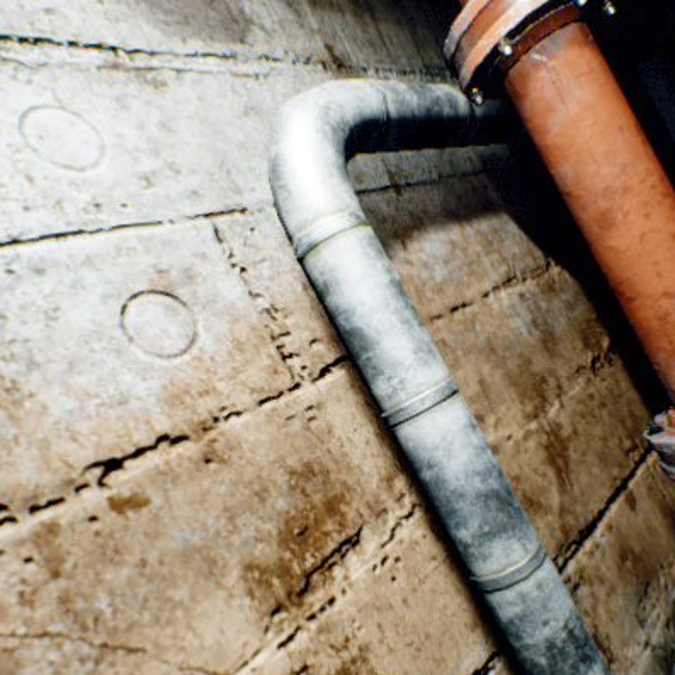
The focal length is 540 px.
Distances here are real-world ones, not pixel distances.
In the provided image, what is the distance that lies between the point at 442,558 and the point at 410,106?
0.95 m

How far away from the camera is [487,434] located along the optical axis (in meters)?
1.20

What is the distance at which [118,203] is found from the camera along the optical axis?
3.07ft

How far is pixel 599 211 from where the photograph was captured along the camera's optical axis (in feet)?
3.93

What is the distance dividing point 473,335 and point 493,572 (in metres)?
0.60

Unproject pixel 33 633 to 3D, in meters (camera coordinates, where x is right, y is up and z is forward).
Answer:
(-0.35, -0.34, 0.64)

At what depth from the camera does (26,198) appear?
86 cm

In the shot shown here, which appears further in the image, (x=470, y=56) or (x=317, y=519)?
(x=470, y=56)

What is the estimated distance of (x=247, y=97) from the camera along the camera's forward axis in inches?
47.3

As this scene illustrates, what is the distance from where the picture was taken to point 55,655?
2.10ft

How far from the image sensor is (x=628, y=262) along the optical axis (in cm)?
118

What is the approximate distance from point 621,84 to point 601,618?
2709 millimetres

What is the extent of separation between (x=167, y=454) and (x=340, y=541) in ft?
1.04

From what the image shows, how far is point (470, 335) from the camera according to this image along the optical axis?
51.3 inches

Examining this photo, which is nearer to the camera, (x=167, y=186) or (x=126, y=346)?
(x=126, y=346)

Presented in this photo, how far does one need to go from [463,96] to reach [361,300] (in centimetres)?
74

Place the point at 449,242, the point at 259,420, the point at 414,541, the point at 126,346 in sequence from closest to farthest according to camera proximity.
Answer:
1. the point at 126,346
2. the point at 259,420
3. the point at 414,541
4. the point at 449,242

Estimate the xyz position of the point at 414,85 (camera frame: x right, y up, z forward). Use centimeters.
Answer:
(18, 56, 129)

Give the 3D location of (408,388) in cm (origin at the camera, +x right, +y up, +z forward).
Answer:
(13, -9, 91)

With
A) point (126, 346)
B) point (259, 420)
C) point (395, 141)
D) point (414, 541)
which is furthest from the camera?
point (395, 141)

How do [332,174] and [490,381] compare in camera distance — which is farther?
[490,381]

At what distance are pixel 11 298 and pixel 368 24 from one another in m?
1.24

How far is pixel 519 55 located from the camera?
123 cm
